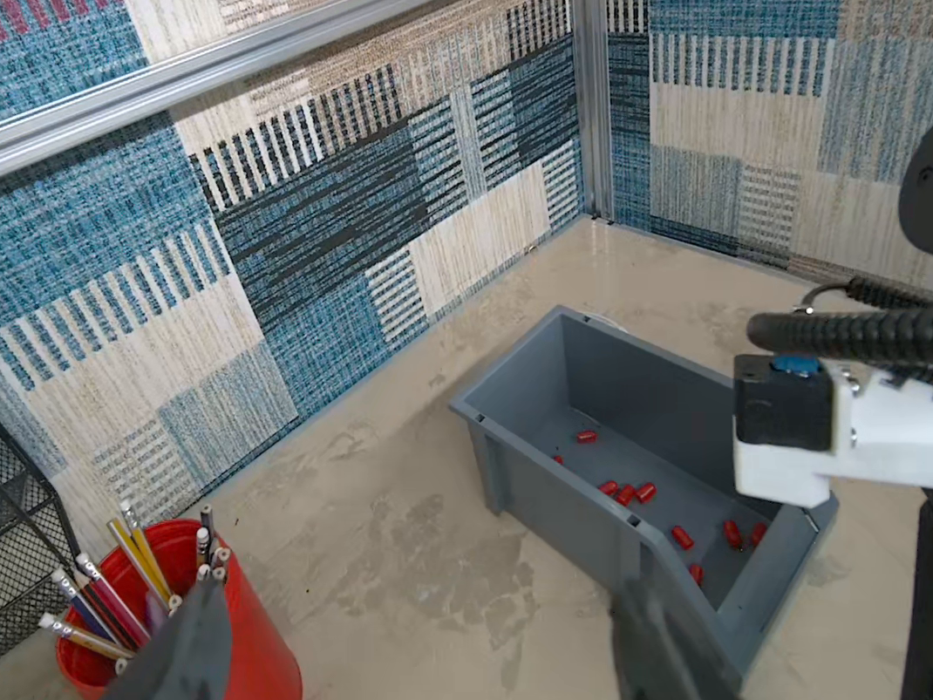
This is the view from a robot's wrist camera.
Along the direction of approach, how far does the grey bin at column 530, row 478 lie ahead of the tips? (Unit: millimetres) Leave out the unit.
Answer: 286
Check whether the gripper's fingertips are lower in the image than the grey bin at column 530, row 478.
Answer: yes
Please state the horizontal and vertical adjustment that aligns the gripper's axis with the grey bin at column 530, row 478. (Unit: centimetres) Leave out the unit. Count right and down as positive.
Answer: [8.3, 25.4]
